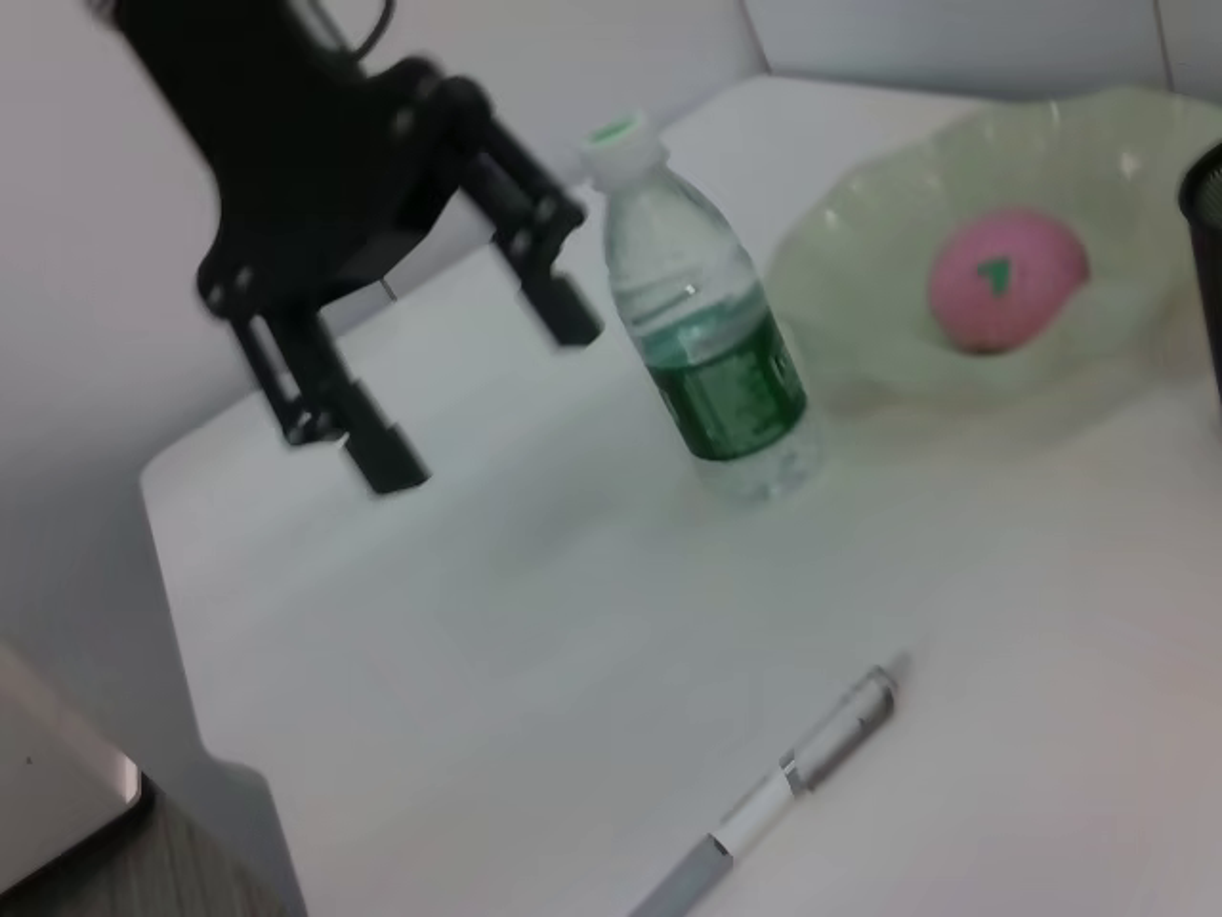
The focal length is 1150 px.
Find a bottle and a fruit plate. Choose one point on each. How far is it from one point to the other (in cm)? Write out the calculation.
Bottle: pixel (694, 310), depth ≈ 46.9 cm
Fruit plate: pixel (1100, 161), depth ≈ 56.8 cm
Gap across the image ≈ 22.0 cm
Depth gap = 56.8 − 46.9 = 9.9 cm
Straight-line distance = √(gap across the image² + depth gap²) = √(22.0² + 9.9²) = 24.1 cm
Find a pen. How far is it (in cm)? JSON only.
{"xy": [867, 705], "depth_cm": 40.0}
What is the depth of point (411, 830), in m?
0.46
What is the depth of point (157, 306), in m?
0.85
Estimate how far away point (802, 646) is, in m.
0.44
